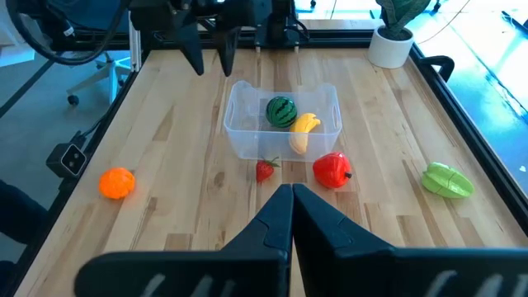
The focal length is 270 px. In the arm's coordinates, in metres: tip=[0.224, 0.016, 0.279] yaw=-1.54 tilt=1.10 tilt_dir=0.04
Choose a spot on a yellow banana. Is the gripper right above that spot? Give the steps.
Yellow banana: pixel (307, 122)
Where the gripper would land: below the picture
Error right in the picture ≈ 0.056 m
Error up in the picture ≈ 0.313 m
Picture right, in the arm's axes = (cos(yaw), sin(yaw)) = (cos(-1.54), sin(-1.54)) = (0.031, -1.000)
Picture up, in the arm's axes = (-sin(yaw), cos(yaw)) = (1.000, 0.031)
Move = error right × picture right + error up × picture up = 0.056 × (0.031, -1.000) + 0.313 × (1.000, 0.031) = (0.315, -0.046) m
Goal = tip + move = (0.224, 0.016) + (0.315, -0.046) = (0.539, -0.030) m
Distance to move = √(0.315² + (-0.046)²) = 0.318 m
Lined up (within 0.02 m)? 0.318 ≥ 0.02, so no
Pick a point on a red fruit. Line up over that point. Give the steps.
Red fruit: pixel (332, 169)
Where the gripper would land: below the picture
Error right in the picture ≈ 0.088 m
Error up in the picture ≈ 0.209 m
Picture right, in the arm's axes = (cos(yaw), sin(yaw)) = (cos(-1.54), sin(-1.54)) = (0.031, -1.000)
Picture up, in the arm's axes = (-sin(yaw), cos(yaw)) = (1.000, 0.031)
Move = error right × picture right + error up × picture up = 0.088 × (0.031, -1.000) + 0.209 × (1.000, 0.031) = (0.212, -0.082) m
Goal = tip + move = (0.224, 0.016) + (0.212, -0.082) = (0.436, -0.066) m
Distance to move = √(0.212² + (-0.082)²) = 0.227 m
Lined up already (within 0.02 m)? 0.227 ≥ 0.02, so no
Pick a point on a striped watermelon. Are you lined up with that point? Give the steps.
Striped watermelon: pixel (281, 110)
Where the gripper would land: below the picture
Error right in the picture ≈ 0.010 m
Error up in the picture ≈ 0.352 m
Picture right, in the arm's axes = (cos(yaw), sin(yaw)) = (cos(-1.54), sin(-1.54)) = (0.031, -1.000)
Picture up, in the arm's axes = (-sin(yaw), cos(yaw)) = (1.000, 0.031)
Move = error right × picture right + error up × picture up = 0.010 × (0.031, -1.000) + 0.352 × (1.000, 0.031) = (0.352, 0.001) m
Goal = tip + move = (0.224, 0.016) + (0.352, 0.001) = (0.576, 0.017) m
Distance to move = √(0.352² + 0.001²) = 0.352 m
Lined up (within 0.02 m)? 0.352 ≥ 0.02, so no
